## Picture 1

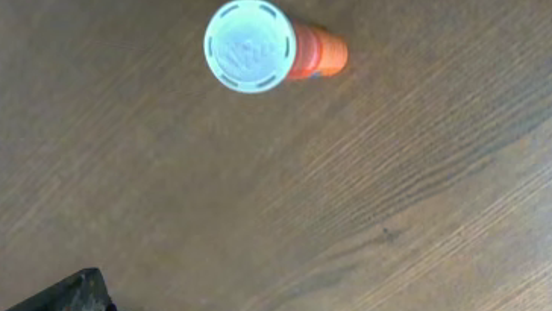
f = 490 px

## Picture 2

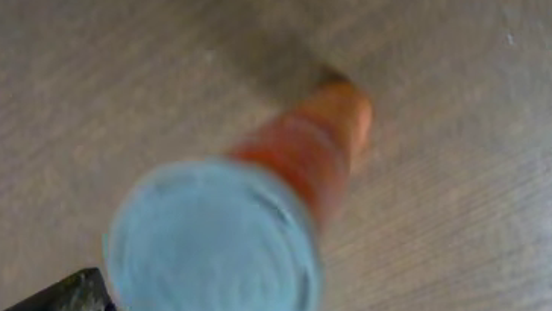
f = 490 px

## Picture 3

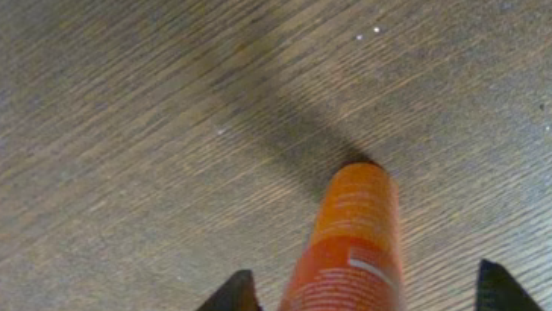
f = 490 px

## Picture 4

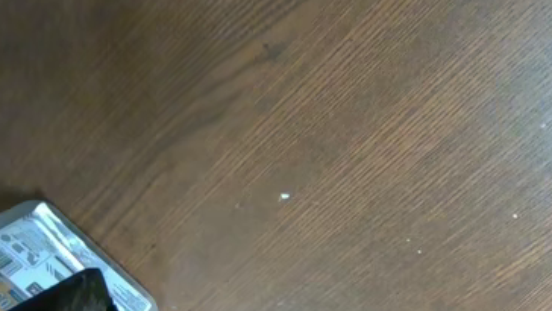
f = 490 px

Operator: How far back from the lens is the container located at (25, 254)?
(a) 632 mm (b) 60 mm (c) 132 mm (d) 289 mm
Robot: (d) 289 mm
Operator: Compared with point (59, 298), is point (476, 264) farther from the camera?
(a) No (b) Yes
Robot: (b) Yes
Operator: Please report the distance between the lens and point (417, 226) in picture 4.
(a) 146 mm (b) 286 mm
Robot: (b) 286 mm
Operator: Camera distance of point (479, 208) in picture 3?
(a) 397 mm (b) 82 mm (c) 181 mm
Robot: (c) 181 mm
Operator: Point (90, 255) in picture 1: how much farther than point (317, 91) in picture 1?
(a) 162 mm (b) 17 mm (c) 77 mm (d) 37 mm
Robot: (c) 77 mm
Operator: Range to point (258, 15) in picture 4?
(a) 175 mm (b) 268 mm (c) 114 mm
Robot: (b) 268 mm
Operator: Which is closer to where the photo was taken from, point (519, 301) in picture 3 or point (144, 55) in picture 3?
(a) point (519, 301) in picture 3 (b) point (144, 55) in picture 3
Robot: (a) point (519, 301) in picture 3
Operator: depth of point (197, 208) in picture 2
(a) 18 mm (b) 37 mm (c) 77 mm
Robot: (c) 77 mm
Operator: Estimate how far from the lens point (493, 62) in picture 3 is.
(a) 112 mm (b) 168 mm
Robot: (b) 168 mm
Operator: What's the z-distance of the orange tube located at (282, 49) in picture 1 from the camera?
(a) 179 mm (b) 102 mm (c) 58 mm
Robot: (a) 179 mm
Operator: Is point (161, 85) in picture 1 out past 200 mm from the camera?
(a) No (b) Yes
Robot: (b) Yes
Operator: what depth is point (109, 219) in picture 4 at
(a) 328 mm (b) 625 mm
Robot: (a) 328 mm
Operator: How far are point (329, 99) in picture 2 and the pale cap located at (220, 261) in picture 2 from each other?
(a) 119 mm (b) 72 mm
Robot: (a) 119 mm
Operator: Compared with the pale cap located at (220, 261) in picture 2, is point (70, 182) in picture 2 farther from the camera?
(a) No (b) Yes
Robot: (b) Yes
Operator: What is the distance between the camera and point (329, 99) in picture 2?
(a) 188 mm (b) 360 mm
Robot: (a) 188 mm
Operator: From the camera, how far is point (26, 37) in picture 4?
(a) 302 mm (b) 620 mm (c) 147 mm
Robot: (a) 302 mm
